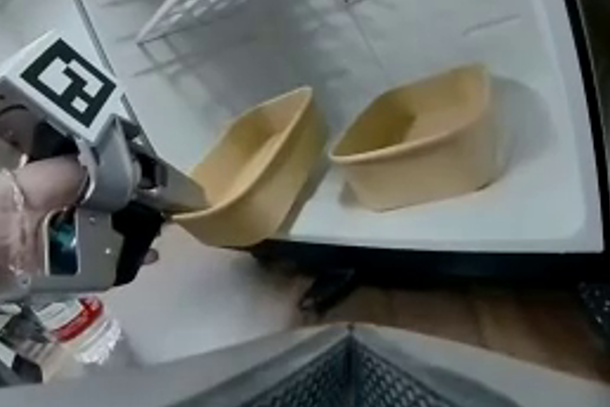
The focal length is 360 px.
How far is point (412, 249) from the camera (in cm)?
21.5
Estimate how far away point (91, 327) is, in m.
0.30
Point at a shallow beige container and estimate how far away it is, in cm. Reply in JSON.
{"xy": [424, 145], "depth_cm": 20.7}
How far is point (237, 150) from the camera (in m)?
0.37
